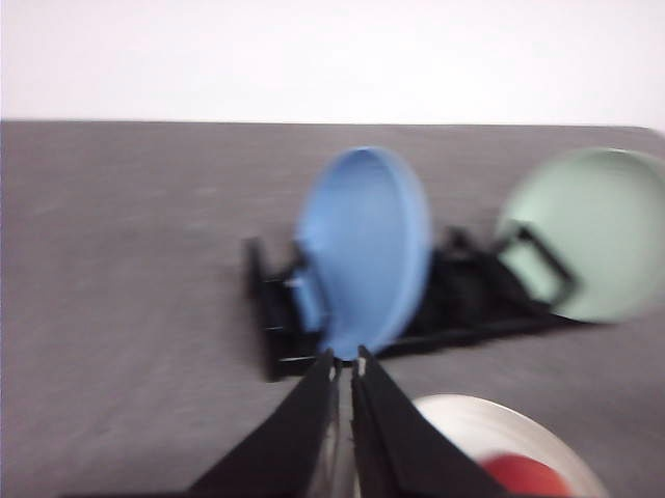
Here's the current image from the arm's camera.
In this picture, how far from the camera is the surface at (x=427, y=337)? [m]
0.481 metres
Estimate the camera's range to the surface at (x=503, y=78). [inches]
34.7 inches
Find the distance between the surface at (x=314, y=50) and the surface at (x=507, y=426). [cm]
61.0 centimetres
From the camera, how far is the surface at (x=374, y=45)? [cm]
77.5 centimetres
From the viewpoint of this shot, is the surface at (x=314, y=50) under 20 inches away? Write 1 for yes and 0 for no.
0
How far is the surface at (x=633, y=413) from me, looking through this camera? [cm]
47.6 centimetres
